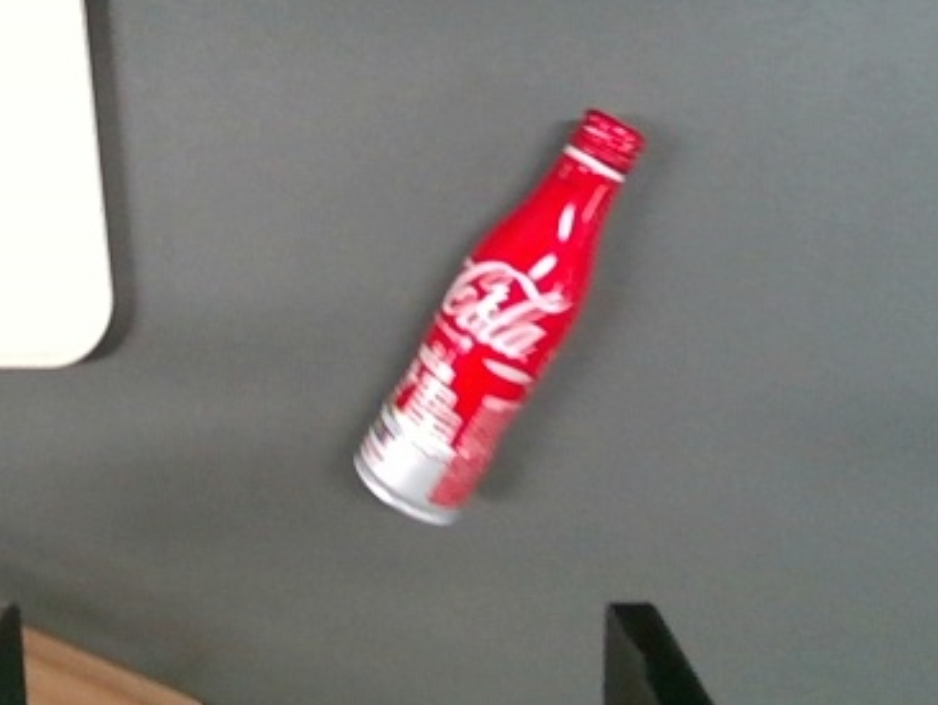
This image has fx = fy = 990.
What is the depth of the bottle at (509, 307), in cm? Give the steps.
Actual size ≈ 18.8 cm
Edges: (392, 506), (621, 120)
Size in pixels = √((621 − 392)² + (506 − 120)²) = 449 px
Distance = focal length × actual size ÷ size in pixels = 990 × 18.8 ÷ 449 = 41.5 cm
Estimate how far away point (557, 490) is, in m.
0.465
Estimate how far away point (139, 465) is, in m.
0.493
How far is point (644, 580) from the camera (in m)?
0.468
